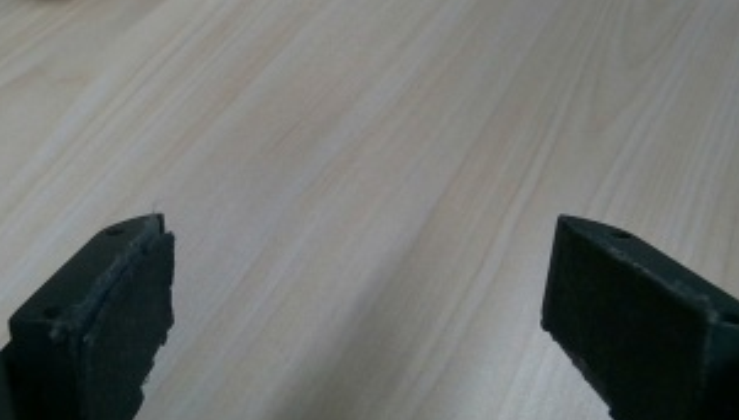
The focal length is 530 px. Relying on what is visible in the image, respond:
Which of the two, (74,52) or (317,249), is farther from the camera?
(74,52)

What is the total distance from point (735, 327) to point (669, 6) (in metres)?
0.232

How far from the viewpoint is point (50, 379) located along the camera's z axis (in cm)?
6.4

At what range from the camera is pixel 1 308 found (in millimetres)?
147

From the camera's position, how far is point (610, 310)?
0.279ft

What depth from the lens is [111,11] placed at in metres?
0.206

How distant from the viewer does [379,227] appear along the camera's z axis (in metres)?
0.180

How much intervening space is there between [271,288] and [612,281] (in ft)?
0.346

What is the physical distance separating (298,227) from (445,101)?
7.8cm

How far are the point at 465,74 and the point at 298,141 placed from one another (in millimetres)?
75

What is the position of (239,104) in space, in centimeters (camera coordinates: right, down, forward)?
(-4.9, -3.9, 19.4)

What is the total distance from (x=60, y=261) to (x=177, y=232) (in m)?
0.037

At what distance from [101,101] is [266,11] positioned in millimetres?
77

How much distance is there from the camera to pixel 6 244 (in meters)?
0.156

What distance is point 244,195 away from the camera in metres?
0.178

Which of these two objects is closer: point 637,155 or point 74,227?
point 74,227

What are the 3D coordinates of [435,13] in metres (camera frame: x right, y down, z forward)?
(0.027, -0.084, 0.231)

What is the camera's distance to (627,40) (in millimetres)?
240

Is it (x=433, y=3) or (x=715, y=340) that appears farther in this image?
(x=433, y=3)

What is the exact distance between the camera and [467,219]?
7.36 inches

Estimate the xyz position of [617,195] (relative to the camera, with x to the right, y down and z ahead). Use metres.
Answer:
(0.088, -0.005, 0.201)

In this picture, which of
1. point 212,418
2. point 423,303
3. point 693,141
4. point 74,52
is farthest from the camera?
point 693,141

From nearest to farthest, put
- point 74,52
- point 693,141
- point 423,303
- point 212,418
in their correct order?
point 212,418, point 423,303, point 74,52, point 693,141
